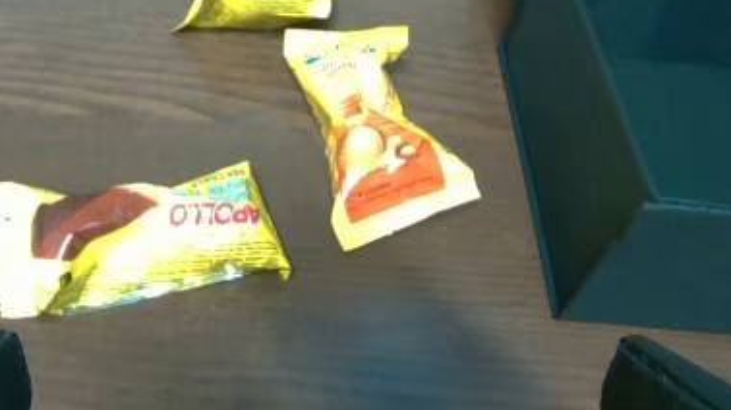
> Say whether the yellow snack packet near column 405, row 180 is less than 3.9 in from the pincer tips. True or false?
false
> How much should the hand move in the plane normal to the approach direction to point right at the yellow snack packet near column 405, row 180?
right by 1.6 in, down by 2.5 in
